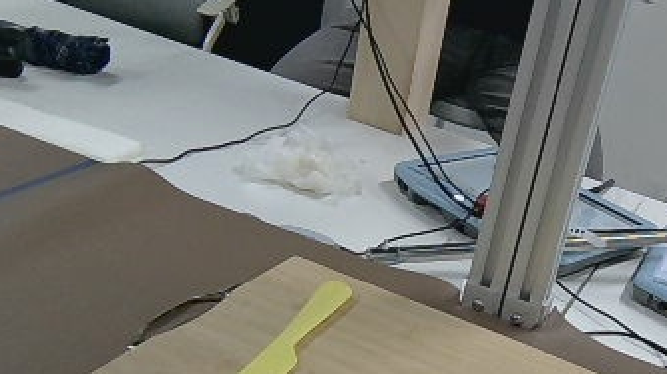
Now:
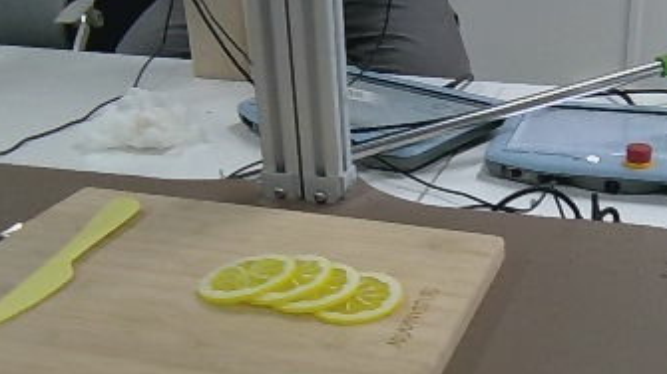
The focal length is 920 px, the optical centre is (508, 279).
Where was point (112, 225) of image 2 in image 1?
[327, 311]
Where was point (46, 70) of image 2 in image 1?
[206, 76]
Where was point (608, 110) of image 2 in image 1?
out of view
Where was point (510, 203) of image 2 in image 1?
[655, 338]
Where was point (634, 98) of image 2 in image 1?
out of view
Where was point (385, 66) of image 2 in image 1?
hidden
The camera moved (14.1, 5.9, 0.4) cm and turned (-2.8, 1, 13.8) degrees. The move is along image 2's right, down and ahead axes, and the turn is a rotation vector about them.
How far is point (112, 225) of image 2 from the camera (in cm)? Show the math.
Match in image 1: (327, 311)
Lens distortion: small
Without the rotation = (327, 311) rotated by (2.8, -1, -13.8) degrees = (318, 311)
Disparity in x = 318 − 112 = 206 px
Pixels from centre = 318 − 508 = -190 px
Depth = (focal length × move right − pixels from centre × move ahead) / disparity = (920 × 14.1 − (-190) × 0.4) / 206 = (12972 − (-76)) / 206 = 13048 / 206 = 63.3 cm
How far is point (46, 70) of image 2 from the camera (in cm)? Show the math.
Match in image 1: (206, 76)
Lens distortion: small
Without the rotation = (206, 76) rotated by (2.8, -1, -13.8) degrees = (139, 109)
Disparity in x = 139 − 46 = 93 px
Pixels from centre = 139 − 508 = -369 px
Depth = (focal length × move right − pixels from centre × move ahead) / disparity = (920 × 14.1 − (-369) × 0.4) / 93 = (12972 − (-147.6)) / 93 = 13119.6 / 93 = 141.1 cm
